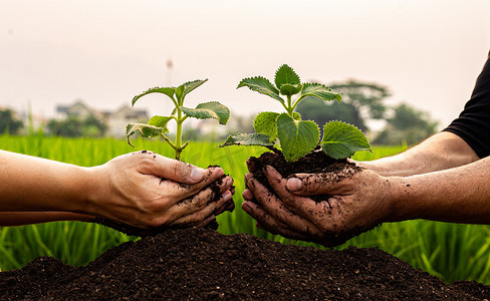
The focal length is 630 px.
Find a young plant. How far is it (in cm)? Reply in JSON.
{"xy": [292, 122], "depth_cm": 70.8}
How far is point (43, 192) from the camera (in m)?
0.680
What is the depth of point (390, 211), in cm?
74.7
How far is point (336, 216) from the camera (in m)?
0.726
